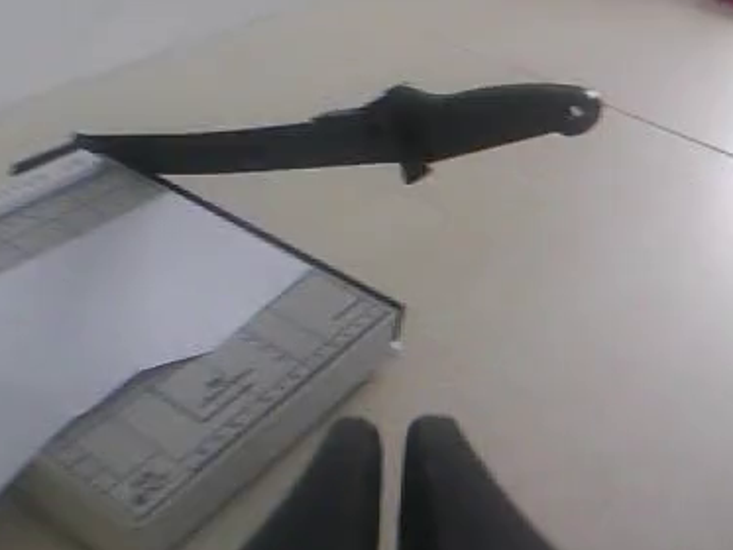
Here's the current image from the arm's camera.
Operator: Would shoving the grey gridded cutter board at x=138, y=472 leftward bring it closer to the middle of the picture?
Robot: no
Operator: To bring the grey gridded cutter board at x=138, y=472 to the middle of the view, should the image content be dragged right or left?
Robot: right
